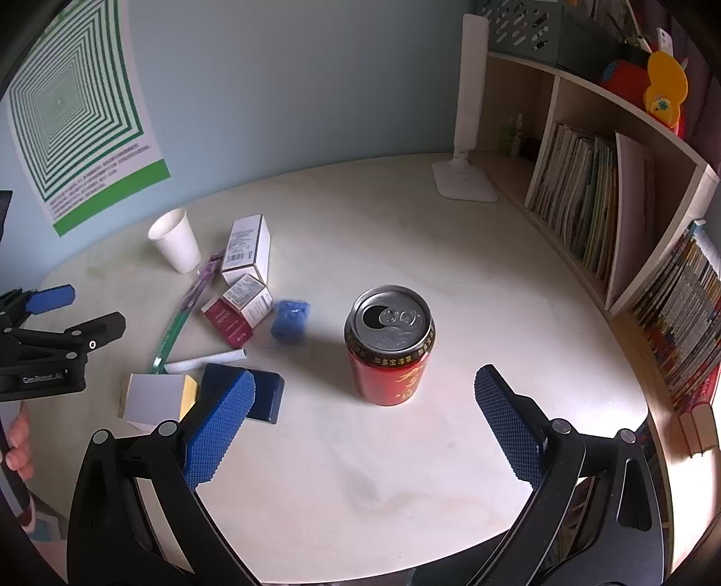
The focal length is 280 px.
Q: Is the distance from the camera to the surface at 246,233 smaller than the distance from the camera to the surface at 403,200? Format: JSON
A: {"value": true}
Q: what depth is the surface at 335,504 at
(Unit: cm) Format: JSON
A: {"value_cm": 18.7}
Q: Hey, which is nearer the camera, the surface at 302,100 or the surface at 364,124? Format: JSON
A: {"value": "surface at 302,100"}
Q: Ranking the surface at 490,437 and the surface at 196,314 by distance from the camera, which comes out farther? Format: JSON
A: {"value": "surface at 196,314"}
